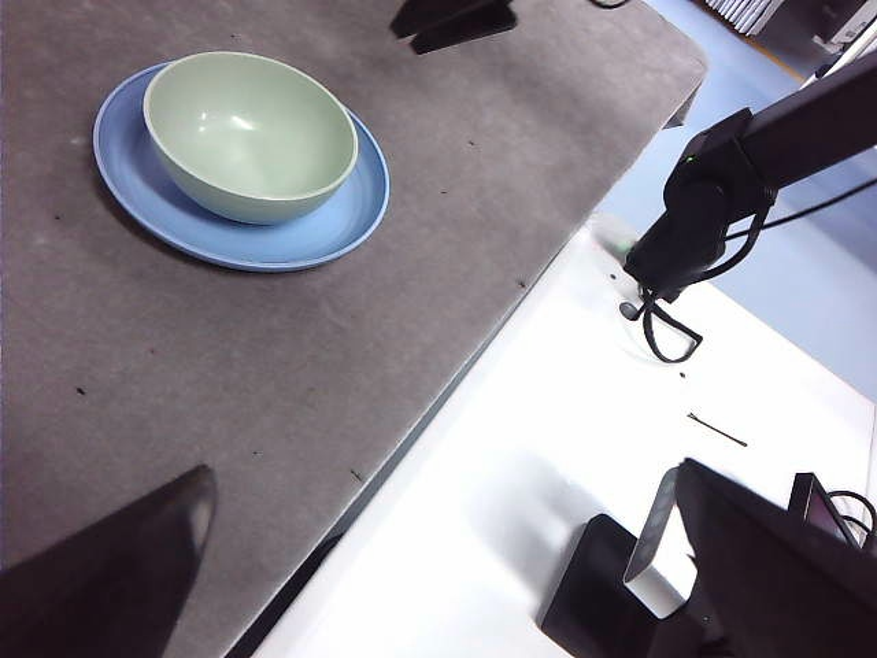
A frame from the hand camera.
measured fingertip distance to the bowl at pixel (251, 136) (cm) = 42.2
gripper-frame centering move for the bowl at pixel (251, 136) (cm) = left 15.1, up 4.3
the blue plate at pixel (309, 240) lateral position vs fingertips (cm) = left 10.1
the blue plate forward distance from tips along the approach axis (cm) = 33.6
